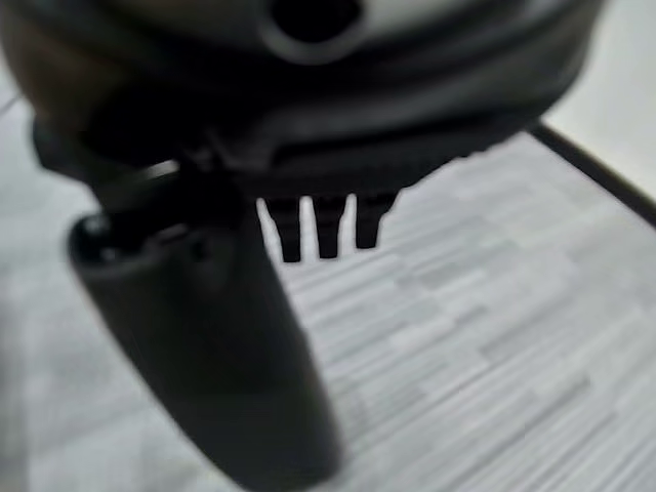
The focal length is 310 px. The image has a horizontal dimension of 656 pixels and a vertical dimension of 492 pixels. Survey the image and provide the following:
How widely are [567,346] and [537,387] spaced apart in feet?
0.376

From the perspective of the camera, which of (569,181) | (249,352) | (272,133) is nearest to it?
(272,133)

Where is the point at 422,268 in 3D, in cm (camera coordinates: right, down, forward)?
(20.0, 2.3, 64.4)

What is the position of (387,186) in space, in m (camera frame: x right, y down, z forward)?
(0.013, -0.015, 0.067)

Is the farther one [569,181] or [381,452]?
[569,181]

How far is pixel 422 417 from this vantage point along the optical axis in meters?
0.495

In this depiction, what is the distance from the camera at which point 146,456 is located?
0.428m

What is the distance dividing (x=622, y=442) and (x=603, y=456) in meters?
0.049

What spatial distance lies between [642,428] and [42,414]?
3.117ft

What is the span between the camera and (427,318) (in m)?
0.586

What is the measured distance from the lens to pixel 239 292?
0.067 meters

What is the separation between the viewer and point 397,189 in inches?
2.74

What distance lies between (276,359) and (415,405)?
0.500 metres

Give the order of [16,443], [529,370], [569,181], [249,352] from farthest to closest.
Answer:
1. [569,181]
2. [529,370]
3. [16,443]
4. [249,352]

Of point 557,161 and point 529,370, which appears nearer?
point 529,370

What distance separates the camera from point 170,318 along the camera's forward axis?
0.061m

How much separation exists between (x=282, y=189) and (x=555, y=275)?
2.578ft

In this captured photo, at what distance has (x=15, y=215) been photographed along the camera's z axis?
605mm

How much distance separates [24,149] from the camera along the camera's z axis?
0.697 metres

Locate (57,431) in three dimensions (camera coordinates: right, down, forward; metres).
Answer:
(-0.377, 0.244, 0.430)

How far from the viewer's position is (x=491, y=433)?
49.3 centimetres

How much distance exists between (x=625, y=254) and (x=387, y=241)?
56.5cm

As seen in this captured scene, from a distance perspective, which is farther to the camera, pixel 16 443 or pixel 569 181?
pixel 569 181
